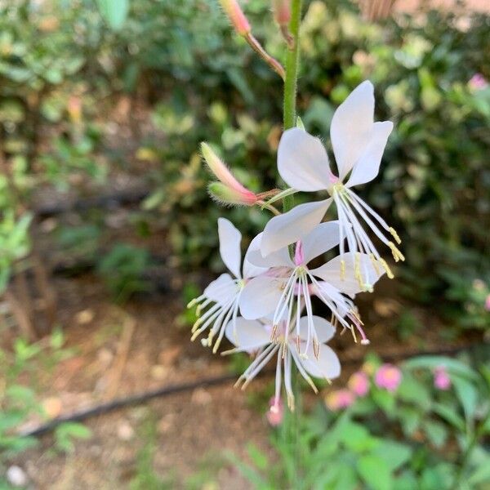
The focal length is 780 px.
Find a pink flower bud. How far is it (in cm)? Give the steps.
Location: (226, 180)
Edges: (201, 144), (245, 205)
Size in pixels = √((245 − 201)² + (205 − 144)²) = 75 px
Real size ≈ 2.0 cm
Depth = focal length × real size / size in pixels = 780 × 2.0 / 75 = 20.8 cm
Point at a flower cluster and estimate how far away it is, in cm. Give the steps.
Location: (300, 251)
Edges: (243, 385), (366, 82)
Size in pixels = √((366 − 243)² + (385 − 82)²) = 327 px
Real size ≈ 8.6 cm
Depth = focal length × real size / size in pixels = 780 × 8.6 / 327 = 20.5 cm
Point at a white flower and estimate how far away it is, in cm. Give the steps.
Location: (319, 176)
Edges: (340, 273), (362, 83)
Size in pixels = √((362 − 340)² + (273 − 83)²) = 191 px
Real size ≈ 4.5 cm
Depth = focal length × real size / size in pixels = 780 × 4.5 / 191 = 18.4 cm
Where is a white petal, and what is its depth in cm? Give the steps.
Location: (352, 126)
Edges: (339, 177), (366, 81)
Size in pixels = √((366 − 339)² + (177 − 81)²) = 100 px
Real size ≈ 2.4 cm
Depth = focal length × real size / size in pixels = 780 × 2.4 / 100 = 18.7 cm
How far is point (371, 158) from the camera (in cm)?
18.7
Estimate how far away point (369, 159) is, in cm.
18.7
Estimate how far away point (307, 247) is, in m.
0.20
